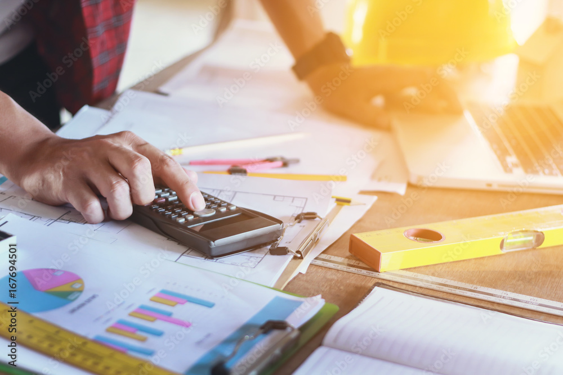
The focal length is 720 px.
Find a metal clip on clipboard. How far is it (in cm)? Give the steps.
Position in the image: (305, 242)
Edge pixels: (272, 254), (326, 217)
Apparent span = sqrt((326 - 272)**2 + (254 - 217)**2) = 65 px
True span ~ 5.5 cm
Distance from the camera = focal length * true span / apparent span = 720 * 5.5 / 65 = 60.9 cm
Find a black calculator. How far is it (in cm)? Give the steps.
Position in the image: (208, 224)
Edge pixels: (133, 211), (280, 235)
Apparent span = sqrt((280 - 133)**2 + (235 - 211)**2) = 149 px
True span ~ 12.5 cm
Distance from the camera = focal length * true span / apparent span = 720 * 12.5 / 149 = 60.4 cm
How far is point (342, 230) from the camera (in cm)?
64.7
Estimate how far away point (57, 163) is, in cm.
63.4
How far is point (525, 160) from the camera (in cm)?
79.4
